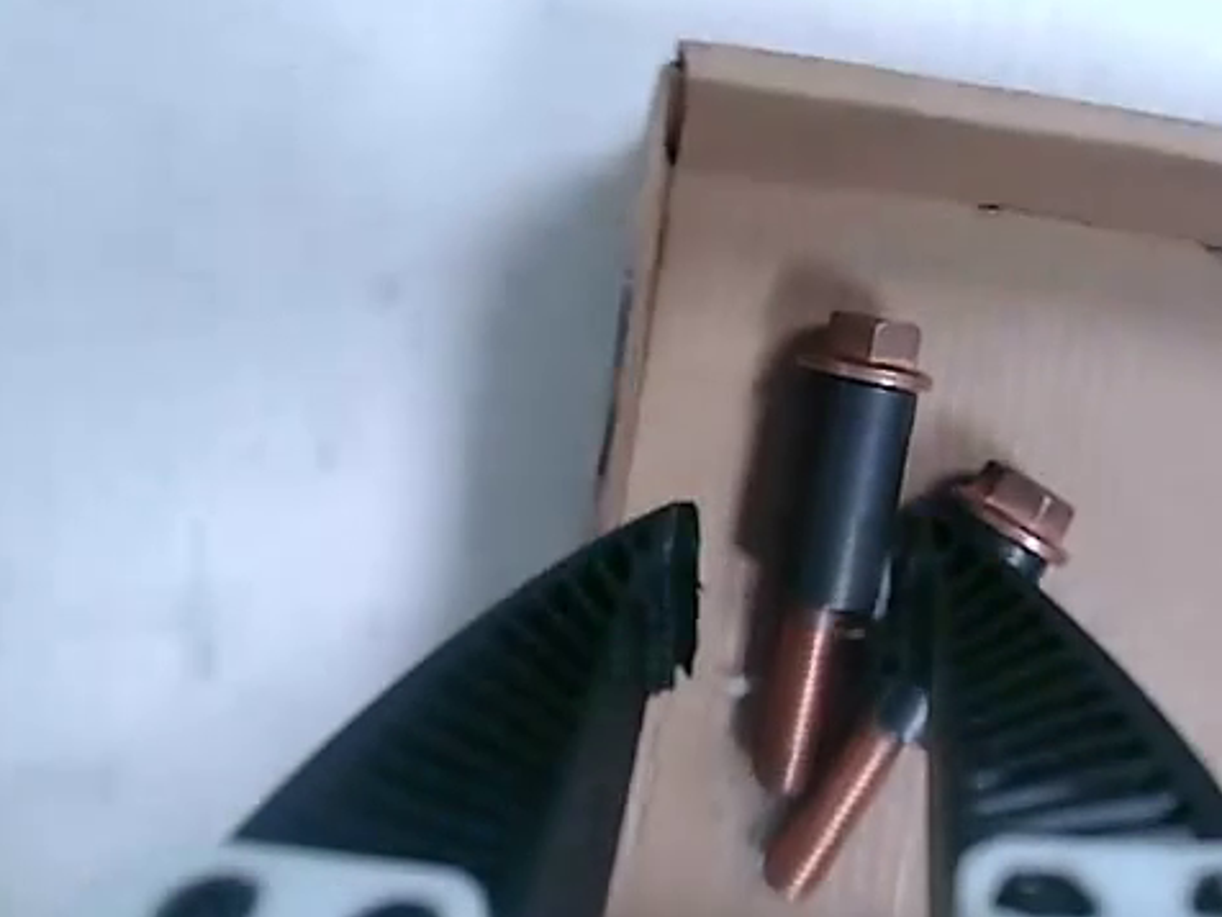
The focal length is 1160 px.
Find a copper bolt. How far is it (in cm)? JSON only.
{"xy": [999, 494], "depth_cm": 18.0}
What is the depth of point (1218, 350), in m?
0.187
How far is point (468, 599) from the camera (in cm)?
17.9
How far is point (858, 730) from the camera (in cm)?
17.7
